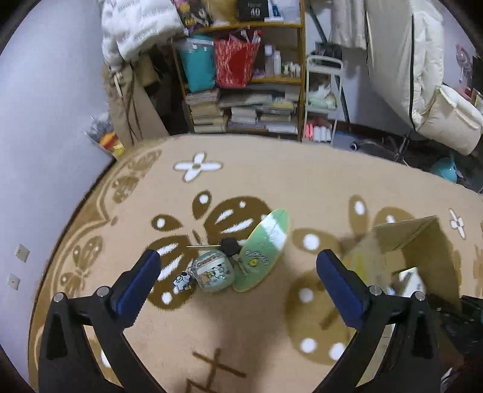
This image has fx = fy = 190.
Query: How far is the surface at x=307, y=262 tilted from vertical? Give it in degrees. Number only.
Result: 90
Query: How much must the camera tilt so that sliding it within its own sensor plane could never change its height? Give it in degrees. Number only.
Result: 39
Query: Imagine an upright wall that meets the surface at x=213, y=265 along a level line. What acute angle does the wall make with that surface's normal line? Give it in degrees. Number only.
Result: 3
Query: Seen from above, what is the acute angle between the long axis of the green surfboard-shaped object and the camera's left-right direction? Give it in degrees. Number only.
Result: 58
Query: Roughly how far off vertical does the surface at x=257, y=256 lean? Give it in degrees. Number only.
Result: 81
